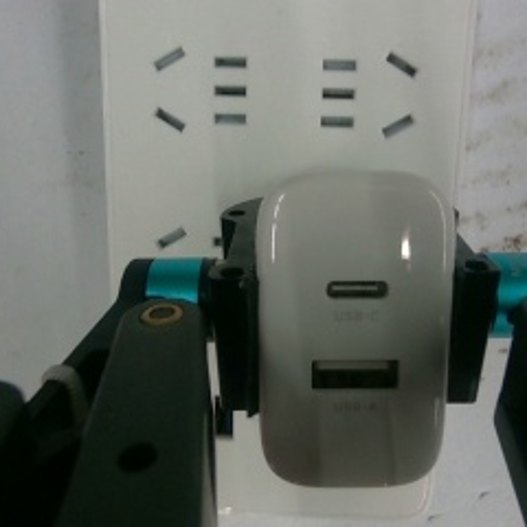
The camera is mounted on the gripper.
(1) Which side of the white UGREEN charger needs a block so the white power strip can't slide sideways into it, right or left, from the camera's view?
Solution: Left.
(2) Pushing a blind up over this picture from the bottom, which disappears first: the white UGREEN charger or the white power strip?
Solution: The white UGREEN charger.
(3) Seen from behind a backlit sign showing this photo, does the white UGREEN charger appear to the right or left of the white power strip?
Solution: Left.
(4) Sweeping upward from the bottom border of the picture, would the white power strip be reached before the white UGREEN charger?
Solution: No.
